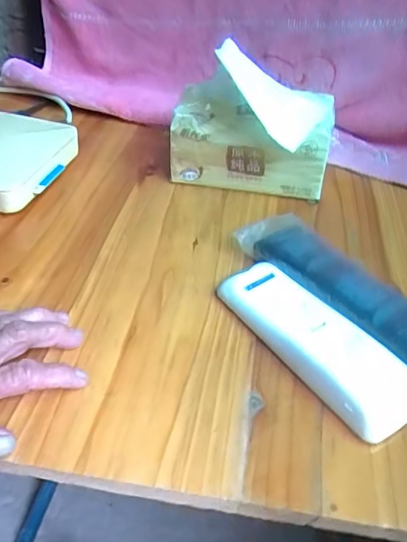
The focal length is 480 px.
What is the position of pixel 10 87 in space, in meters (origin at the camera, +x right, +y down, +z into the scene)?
(-0.256, -0.243, 0.636)

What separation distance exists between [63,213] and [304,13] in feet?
1.123

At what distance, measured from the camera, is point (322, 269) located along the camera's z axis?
0.359 metres

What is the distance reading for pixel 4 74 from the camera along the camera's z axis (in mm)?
632

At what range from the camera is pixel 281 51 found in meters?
0.554

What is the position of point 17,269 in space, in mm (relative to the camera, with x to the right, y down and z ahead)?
(-153, -1, 395)

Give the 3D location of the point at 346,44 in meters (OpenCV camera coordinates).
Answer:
(0.154, -0.244, 0.519)

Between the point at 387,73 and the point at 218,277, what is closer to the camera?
the point at 218,277

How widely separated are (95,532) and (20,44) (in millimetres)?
796

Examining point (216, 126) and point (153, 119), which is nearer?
point (216, 126)

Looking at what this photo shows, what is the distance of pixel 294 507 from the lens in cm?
25.5

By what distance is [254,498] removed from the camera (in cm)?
25.6

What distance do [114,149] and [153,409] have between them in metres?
0.356

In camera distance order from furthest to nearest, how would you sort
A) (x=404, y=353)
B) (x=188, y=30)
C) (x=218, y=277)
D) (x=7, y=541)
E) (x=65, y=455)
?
1. (x=7, y=541)
2. (x=188, y=30)
3. (x=218, y=277)
4. (x=404, y=353)
5. (x=65, y=455)

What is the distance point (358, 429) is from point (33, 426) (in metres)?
0.191

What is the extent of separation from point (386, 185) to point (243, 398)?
0.318m

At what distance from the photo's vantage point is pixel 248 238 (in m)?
0.406

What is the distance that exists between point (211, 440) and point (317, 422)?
6.6 cm

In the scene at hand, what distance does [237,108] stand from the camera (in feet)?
1.550

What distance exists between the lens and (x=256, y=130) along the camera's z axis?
0.460 meters

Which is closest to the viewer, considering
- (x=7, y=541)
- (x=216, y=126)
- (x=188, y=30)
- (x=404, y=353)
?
(x=404, y=353)

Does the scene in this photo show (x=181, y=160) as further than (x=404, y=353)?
Yes

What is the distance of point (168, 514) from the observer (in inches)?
31.44
